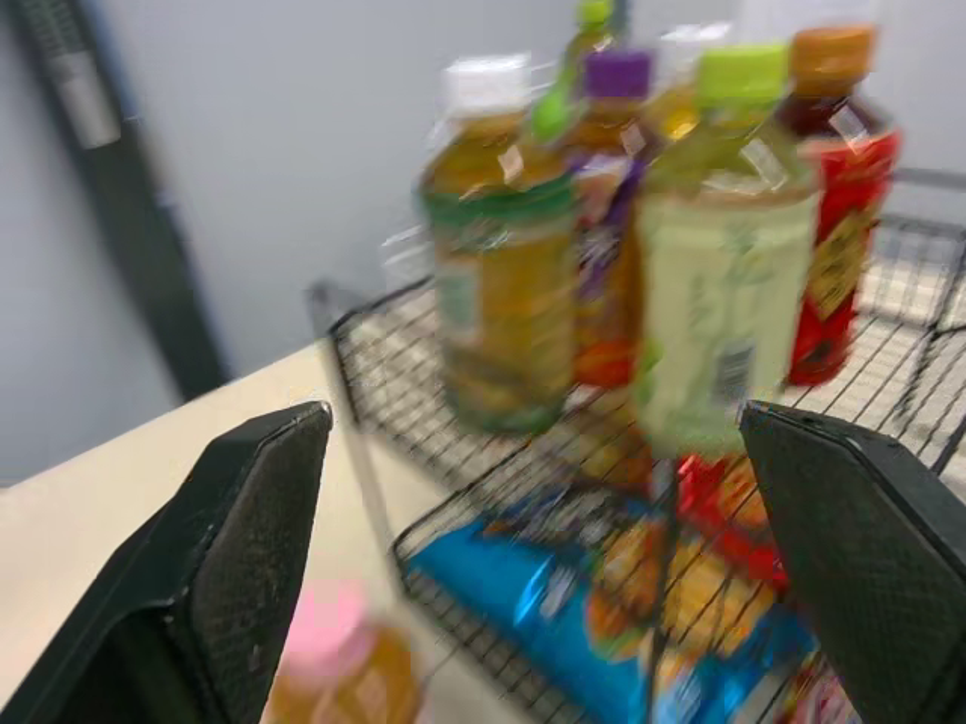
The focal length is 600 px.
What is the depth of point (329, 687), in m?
0.210
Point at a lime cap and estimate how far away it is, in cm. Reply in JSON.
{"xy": [735, 74], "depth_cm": 19.5}
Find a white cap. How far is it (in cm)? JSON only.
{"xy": [491, 83], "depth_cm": 20.9}
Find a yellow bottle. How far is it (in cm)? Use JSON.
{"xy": [494, 195], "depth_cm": 21.6}
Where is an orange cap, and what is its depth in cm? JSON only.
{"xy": [826, 53], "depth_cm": 23.0}
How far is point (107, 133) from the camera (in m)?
0.572
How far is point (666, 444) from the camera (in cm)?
26.1
